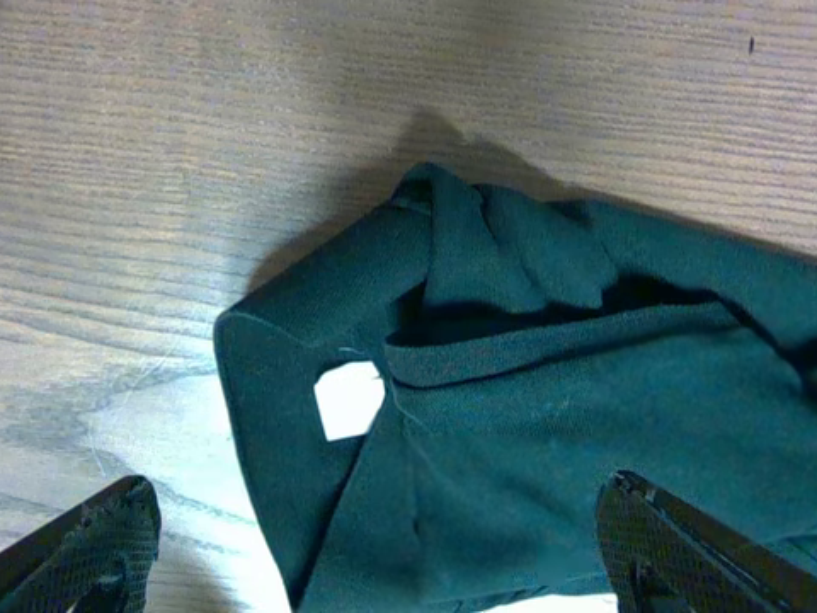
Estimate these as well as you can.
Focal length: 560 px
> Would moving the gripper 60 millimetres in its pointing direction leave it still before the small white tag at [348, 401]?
yes
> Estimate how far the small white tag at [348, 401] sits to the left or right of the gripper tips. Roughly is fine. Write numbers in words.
thirteen millimetres to the left
